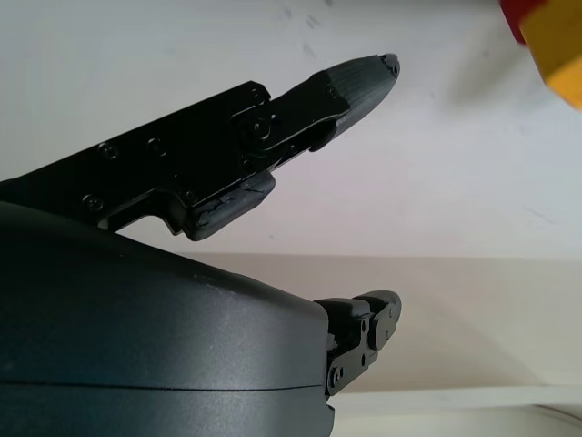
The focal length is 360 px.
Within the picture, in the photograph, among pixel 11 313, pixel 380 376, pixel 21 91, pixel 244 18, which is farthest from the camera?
pixel 380 376

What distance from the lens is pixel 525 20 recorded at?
219 mm

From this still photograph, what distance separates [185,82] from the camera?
1.108 feet

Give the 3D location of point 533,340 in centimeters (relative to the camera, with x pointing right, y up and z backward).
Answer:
(50.2, -25.7, -75.7)

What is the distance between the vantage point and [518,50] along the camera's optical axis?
29.7cm

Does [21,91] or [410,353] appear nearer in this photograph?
[21,91]

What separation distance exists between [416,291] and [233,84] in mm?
599

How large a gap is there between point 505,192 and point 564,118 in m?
0.15

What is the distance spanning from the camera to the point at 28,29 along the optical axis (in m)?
0.29

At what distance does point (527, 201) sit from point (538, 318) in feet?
1.30

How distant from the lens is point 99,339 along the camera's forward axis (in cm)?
5.2

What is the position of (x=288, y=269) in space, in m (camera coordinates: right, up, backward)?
(-0.020, -0.102, -0.744)

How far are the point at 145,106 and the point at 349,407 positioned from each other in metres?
0.61

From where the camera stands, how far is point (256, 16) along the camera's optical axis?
0.28 metres

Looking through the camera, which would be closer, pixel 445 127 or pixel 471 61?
pixel 471 61

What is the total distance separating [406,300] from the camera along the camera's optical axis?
75.6 centimetres

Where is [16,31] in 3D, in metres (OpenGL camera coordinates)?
(-0.232, 0.155, -0.292)

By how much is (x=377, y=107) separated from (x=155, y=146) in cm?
31.5

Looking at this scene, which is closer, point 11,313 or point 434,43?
point 11,313

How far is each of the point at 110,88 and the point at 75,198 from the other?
33.4cm

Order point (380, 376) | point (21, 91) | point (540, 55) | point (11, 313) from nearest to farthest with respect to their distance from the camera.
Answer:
point (11, 313) → point (540, 55) → point (21, 91) → point (380, 376)

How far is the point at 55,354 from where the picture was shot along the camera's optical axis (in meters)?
0.05

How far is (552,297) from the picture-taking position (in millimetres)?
777
